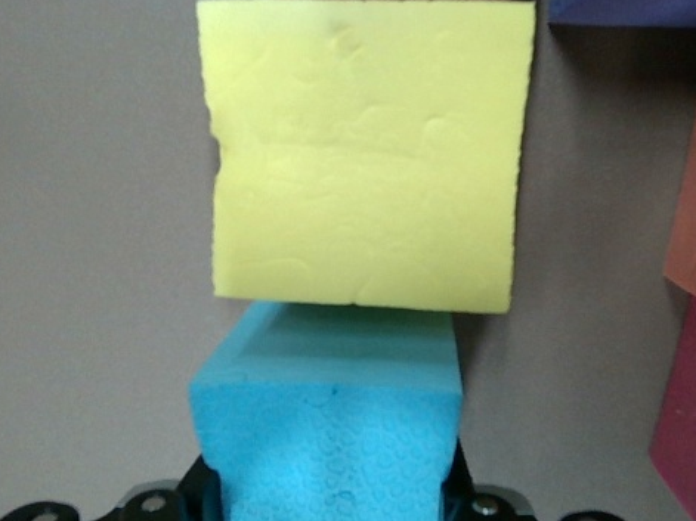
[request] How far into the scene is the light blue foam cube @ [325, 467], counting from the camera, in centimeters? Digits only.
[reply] 12.5
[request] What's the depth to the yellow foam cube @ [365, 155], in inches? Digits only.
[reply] 4.3
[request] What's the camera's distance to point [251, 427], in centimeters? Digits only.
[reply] 12.4
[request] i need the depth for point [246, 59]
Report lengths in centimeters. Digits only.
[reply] 10.8
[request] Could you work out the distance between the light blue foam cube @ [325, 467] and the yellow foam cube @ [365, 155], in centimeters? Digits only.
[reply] 6.7
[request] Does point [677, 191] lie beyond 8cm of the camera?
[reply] Yes.
